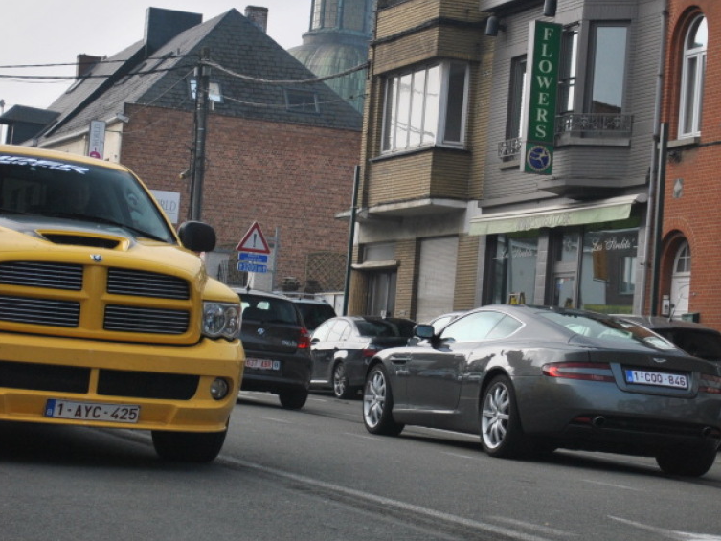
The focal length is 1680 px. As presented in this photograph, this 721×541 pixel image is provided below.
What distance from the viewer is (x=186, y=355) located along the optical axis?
9431 mm

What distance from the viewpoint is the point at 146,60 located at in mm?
62427

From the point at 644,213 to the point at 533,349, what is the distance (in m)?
14.8

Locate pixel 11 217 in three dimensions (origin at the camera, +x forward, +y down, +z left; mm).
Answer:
(10133, -319, 2120)

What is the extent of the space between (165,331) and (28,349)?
809mm

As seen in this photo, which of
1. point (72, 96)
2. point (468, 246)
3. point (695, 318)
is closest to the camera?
point (695, 318)

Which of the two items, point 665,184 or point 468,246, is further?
point 468,246

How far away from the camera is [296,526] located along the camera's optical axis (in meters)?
7.59

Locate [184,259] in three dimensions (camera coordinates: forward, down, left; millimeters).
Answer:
(9879, -68, 1040)

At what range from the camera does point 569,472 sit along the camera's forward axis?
12433 mm

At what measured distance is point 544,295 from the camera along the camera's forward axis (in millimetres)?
30705

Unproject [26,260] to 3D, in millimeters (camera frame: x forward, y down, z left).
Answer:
(9158, -52, 1831)

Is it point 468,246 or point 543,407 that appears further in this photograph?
point 468,246

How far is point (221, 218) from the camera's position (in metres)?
57.4

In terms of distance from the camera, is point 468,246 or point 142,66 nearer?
point 468,246

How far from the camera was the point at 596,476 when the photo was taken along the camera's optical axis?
483 inches

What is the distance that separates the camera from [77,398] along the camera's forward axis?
9.19 m

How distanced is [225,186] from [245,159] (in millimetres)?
1199

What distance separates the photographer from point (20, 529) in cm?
702

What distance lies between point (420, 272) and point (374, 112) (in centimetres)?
411

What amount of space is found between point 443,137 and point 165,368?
1001 inches

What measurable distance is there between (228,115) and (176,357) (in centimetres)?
4887

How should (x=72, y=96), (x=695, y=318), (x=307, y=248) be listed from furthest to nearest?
1. (x=72, y=96)
2. (x=307, y=248)
3. (x=695, y=318)
